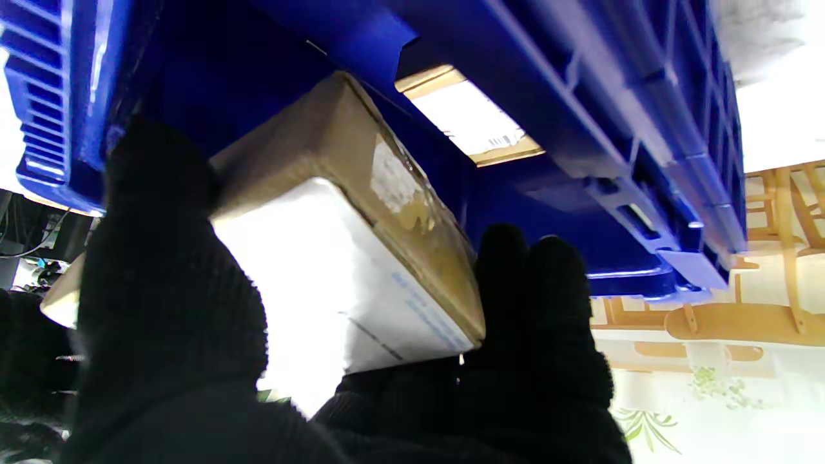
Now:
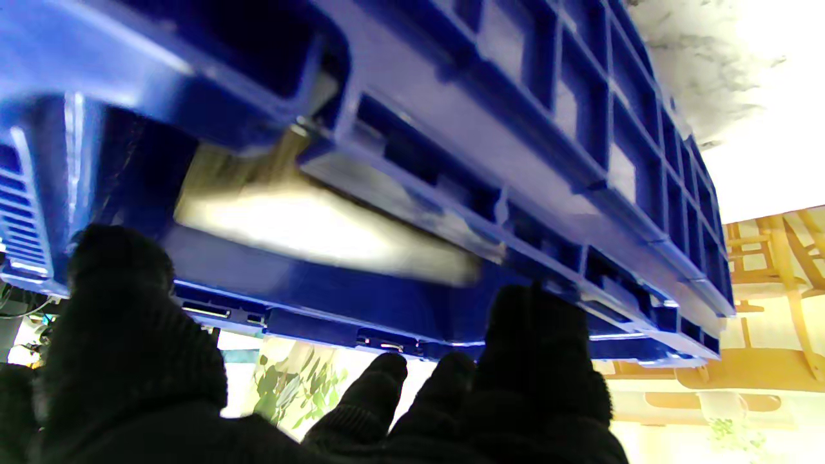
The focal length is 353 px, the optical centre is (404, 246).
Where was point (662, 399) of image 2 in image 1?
[651, 348]
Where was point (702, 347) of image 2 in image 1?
[717, 274]
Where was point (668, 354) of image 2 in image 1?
[676, 288]
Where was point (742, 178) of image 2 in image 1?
[764, 123]
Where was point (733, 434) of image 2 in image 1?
[714, 380]
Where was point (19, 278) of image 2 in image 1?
[33, 179]
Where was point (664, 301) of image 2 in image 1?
[689, 222]
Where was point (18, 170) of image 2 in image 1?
[52, 6]
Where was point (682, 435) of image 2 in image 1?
[665, 381]
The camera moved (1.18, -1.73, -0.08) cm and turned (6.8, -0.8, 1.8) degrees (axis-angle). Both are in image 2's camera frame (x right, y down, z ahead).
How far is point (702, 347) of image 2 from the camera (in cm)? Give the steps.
Match in image 1: (717, 274)
Lens distortion: small
Without the rotation = (717, 274) rotated by (-6.8, 0.8, -1.8) degrees = (732, 307)
Disparity in y = 307 - 347 = -40 px
Pixels from centre = 307 - 246 = 61 px
Depth = (focal length * move down - pixels from centre * move ahead) / disparity = (353 * (-1.73) - 61 * (-0.08)) / (-40) = (-610.69 - (-4.88)) / (-40) = -605.81 / (-40) = 15.1 cm
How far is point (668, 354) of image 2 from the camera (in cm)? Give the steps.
Match in image 1: (676, 288)
Lens distortion: small
Without the rotation = (676, 288) rotated by (-6.8, 0.8, -1.8) degrees = (691, 323)
Disparity in y = 323 - 354 = -31 px
Pixels from centre = 323 - 246 = 77 px
Depth = (focal length * move down - pixels from centre * move ahead) / disparity = (353 * (-1.73) - 77 * (-0.08)) / (-31) = (-610.69 - (-6.16)) / (-31) = -604.53 / (-31) = 19.5 cm
